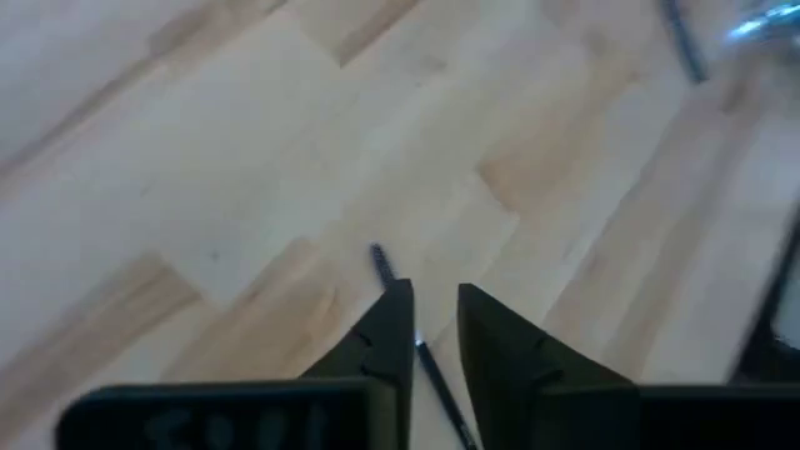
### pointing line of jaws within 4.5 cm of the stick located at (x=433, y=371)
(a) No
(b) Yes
a

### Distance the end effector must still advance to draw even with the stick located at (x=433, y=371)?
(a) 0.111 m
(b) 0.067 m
b

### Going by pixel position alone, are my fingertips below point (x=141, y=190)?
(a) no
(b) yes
b

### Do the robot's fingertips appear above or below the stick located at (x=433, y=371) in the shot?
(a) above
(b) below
a

